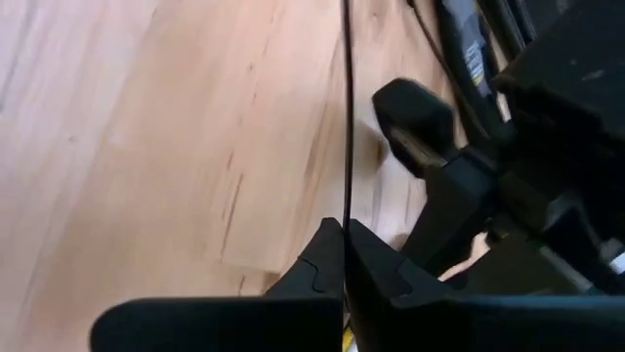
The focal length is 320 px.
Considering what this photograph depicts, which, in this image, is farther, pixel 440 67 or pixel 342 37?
pixel 440 67

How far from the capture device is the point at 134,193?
10.8cm

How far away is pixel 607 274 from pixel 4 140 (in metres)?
0.19

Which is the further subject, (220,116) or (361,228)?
(220,116)

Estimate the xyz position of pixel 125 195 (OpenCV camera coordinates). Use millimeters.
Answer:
(-64, 5, 106)

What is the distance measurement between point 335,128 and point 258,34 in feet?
0.21

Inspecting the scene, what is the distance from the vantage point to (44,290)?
3.58 inches

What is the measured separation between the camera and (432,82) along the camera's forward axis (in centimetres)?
27.4

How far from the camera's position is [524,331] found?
0.117ft

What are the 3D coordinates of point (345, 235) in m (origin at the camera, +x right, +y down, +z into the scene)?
(0.009, 0.016, 0.090)

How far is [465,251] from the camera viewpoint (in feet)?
0.47

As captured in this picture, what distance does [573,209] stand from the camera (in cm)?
11.3

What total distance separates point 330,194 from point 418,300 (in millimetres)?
124

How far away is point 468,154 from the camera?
0.14 metres

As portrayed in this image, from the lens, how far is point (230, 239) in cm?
13.4

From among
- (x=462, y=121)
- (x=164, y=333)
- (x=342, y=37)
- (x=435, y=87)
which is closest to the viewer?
(x=164, y=333)

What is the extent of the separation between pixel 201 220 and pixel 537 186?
5.09 inches
